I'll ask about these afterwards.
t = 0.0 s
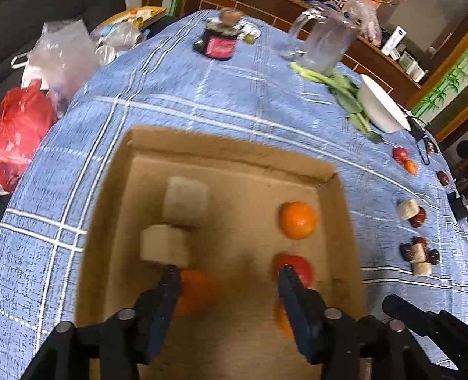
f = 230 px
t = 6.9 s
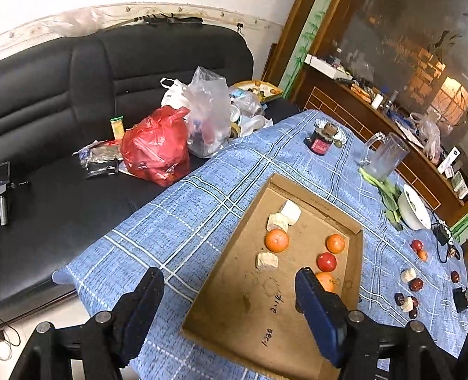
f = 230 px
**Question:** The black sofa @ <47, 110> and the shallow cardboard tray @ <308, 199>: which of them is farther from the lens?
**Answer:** the black sofa

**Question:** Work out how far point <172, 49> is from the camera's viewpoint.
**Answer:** roughly 0.903 metres

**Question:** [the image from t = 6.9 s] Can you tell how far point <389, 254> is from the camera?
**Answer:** roughly 0.393 metres

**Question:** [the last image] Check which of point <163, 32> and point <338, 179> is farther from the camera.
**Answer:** point <163, 32>

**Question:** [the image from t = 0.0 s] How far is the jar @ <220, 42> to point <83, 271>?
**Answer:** roughly 0.343 metres

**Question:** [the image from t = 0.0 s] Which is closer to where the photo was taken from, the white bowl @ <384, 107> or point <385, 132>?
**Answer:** the white bowl @ <384, 107>

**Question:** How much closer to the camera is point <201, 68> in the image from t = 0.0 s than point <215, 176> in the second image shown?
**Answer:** 0.097 metres

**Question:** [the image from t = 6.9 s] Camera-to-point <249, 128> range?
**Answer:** roughly 1.042 metres

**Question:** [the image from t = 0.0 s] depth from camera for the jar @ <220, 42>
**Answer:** roughly 0.296 metres

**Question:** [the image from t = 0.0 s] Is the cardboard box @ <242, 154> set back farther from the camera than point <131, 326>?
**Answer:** yep

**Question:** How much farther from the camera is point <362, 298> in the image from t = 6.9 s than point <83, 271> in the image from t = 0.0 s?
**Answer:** 0.206 metres

